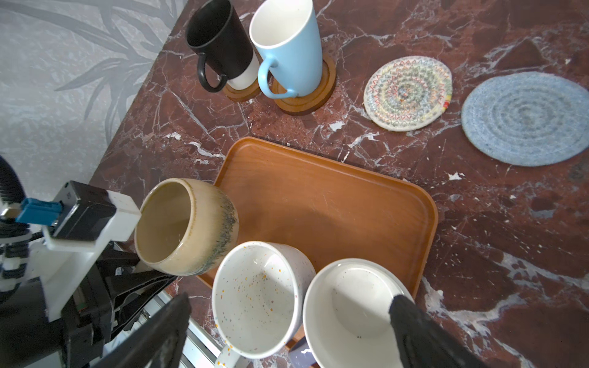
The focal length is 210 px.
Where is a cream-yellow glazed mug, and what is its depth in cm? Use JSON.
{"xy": [189, 234], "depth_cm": 19.7}
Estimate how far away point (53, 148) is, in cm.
50.0
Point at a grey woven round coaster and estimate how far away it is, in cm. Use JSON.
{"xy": [524, 111], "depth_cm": 22.4}
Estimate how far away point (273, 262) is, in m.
0.275
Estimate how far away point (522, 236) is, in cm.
20.4
